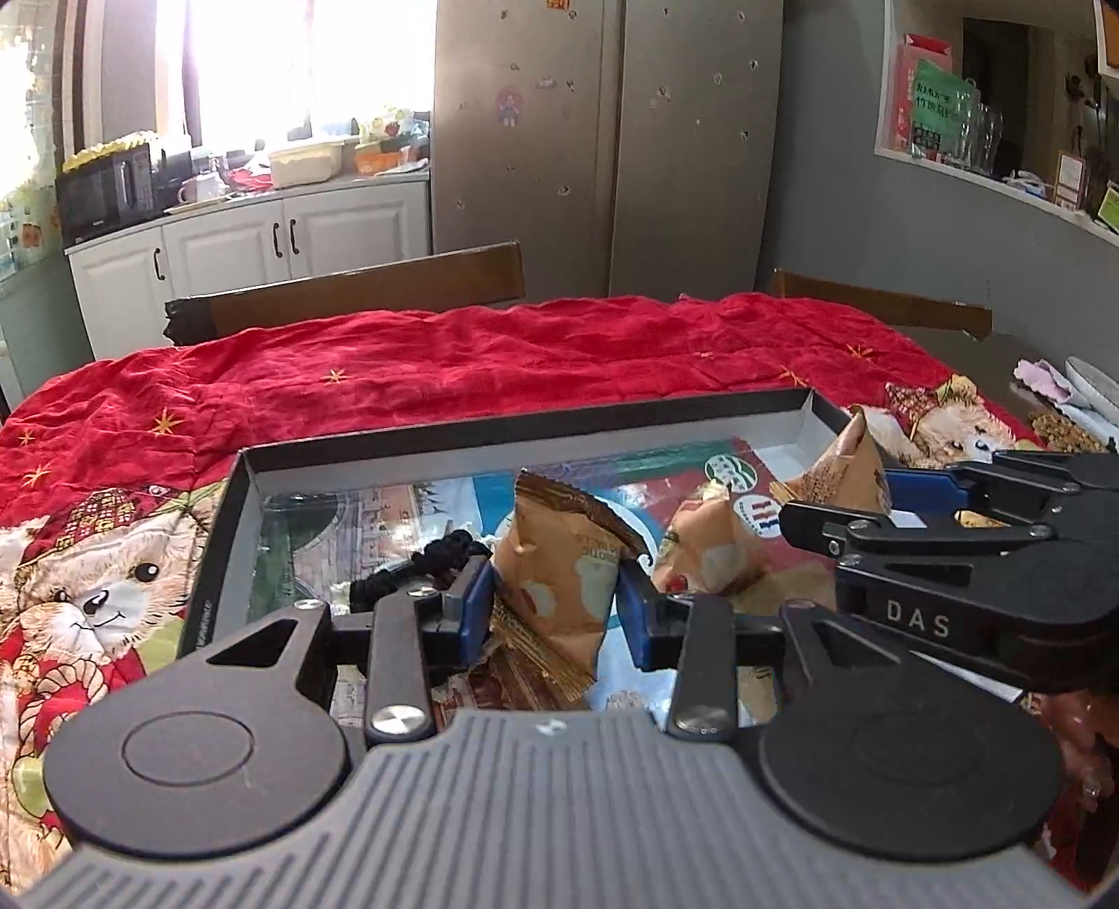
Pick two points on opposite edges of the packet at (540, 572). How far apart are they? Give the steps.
Physical span: about 3.5 cm
Opposite edges: (494, 553), (611, 603)
Span in the image = sqrt((611 - 494)^2 + (603 - 553)^2) = 127 px
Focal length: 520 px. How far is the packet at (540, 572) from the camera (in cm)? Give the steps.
Depth = focal length * physical span / span in the image = 520 * 3.5 / 127 = 14.3 cm
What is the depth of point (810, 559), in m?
0.217
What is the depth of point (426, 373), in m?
0.350
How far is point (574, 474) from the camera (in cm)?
25.8
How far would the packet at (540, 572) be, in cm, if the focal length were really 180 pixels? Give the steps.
Depth = focal length * physical span / span in the image = 180 * 3.5 / 127 = 5.0 cm
